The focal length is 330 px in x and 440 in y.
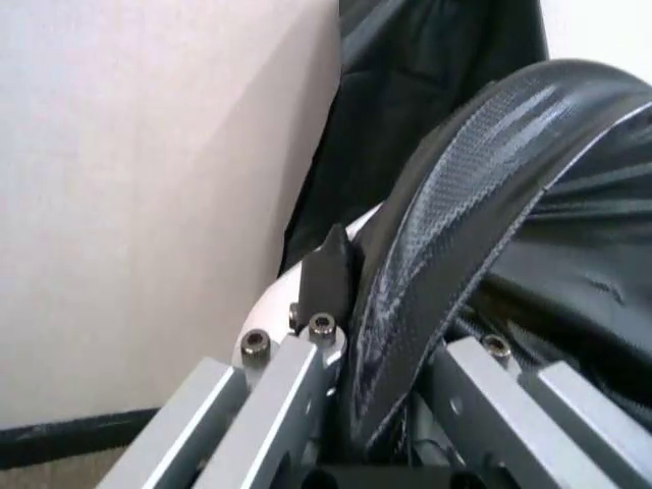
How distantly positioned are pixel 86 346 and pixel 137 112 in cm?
22.7

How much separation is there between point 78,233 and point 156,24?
180 mm

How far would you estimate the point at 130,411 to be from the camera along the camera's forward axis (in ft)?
1.48

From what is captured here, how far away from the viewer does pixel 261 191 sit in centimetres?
38.9

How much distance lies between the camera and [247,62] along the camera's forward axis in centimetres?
33.1

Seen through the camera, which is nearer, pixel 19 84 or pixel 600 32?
pixel 19 84

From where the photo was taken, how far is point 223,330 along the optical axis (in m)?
0.45

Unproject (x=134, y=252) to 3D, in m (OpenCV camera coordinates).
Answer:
(-0.210, 0.005, 0.362)

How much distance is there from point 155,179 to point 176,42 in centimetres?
10.4

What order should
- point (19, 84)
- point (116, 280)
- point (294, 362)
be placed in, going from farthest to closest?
point (116, 280), point (19, 84), point (294, 362)

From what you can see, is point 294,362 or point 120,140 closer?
point 294,362

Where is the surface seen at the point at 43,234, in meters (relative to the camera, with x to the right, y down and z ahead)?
(-0.284, -0.009, 0.328)

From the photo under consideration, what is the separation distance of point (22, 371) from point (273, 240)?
1.013ft

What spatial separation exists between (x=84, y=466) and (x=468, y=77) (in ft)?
2.00

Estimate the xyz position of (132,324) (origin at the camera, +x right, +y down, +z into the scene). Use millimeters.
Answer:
(-234, 71, 398)

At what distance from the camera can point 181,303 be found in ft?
1.34

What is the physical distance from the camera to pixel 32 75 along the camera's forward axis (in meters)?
0.28

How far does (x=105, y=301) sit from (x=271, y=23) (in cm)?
29.5

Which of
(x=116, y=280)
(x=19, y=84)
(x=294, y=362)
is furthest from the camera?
(x=116, y=280)

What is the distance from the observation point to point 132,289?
14.93 inches

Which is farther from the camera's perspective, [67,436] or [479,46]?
[67,436]

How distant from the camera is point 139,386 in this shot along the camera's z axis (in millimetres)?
440

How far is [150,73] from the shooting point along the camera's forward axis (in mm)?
306
